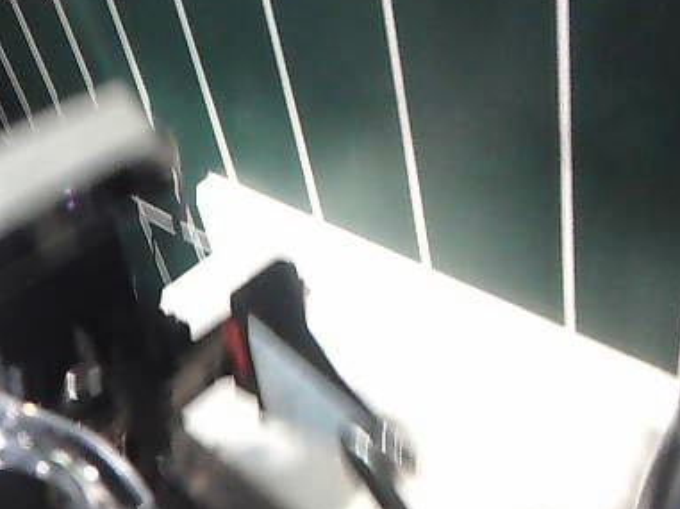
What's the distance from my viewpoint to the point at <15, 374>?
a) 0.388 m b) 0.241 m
b) 0.241 m
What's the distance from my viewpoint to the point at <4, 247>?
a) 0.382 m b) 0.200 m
b) 0.200 m
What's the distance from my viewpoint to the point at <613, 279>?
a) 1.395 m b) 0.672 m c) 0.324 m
c) 0.324 m
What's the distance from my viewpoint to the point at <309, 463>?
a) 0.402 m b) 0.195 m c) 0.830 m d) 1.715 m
a) 0.402 m
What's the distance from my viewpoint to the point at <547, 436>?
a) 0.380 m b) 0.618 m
a) 0.380 m
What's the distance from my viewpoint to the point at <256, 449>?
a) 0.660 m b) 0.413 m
b) 0.413 m
